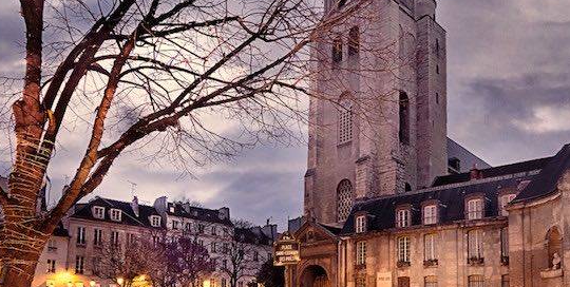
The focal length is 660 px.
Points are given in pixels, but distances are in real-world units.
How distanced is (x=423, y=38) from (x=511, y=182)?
90.5 feet

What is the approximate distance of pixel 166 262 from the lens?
65.0m

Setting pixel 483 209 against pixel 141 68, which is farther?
pixel 483 209

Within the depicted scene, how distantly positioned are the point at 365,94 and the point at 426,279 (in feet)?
134

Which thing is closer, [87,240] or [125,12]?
[125,12]

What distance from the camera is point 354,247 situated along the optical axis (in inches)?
2004

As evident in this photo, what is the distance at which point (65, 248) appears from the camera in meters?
69.1

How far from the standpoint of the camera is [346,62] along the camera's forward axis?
16.4ft

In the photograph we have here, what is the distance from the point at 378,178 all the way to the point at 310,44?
179 ft

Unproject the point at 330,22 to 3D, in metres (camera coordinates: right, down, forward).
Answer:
(0.39, -1.04, 5.71)

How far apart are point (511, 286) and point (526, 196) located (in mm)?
5113

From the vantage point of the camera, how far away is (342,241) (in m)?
51.5

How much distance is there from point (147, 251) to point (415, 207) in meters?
27.5

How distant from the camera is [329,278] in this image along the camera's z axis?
5199cm

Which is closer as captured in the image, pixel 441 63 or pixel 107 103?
pixel 107 103

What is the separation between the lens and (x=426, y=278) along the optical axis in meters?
45.5

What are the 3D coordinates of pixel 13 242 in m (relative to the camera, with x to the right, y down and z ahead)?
(-2.24, 0.81, 5.44)

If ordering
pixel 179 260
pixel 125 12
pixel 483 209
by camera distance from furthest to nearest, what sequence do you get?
pixel 179 260
pixel 483 209
pixel 125 12

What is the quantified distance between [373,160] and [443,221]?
14547mm

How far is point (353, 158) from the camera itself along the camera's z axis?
203 feet

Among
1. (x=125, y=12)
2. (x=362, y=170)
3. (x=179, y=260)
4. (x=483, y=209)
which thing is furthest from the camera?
(x=179, y=260)

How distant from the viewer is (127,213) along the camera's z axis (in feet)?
254

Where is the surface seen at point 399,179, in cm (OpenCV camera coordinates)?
(1008, 320, 5876)
